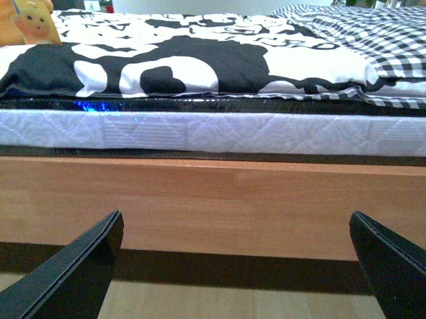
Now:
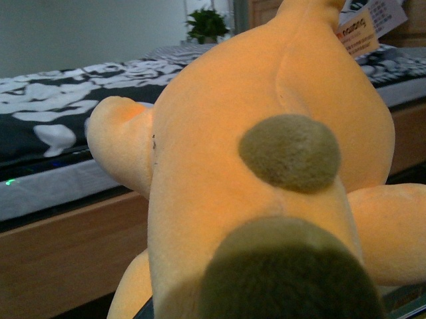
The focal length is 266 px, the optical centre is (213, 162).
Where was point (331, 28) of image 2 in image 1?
out of view
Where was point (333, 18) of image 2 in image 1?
out of view
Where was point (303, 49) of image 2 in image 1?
out of view
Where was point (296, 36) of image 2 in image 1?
out of view
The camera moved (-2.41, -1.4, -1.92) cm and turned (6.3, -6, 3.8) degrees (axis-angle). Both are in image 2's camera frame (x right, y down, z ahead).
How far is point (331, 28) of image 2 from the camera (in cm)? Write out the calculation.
Match in image 1: out of view, so can't triangulate
Depth ≈ 13.6 cm
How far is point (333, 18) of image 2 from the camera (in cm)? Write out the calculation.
Match in image 1: out of view, so can't triangulate
Depth ≈ 13.7 cm
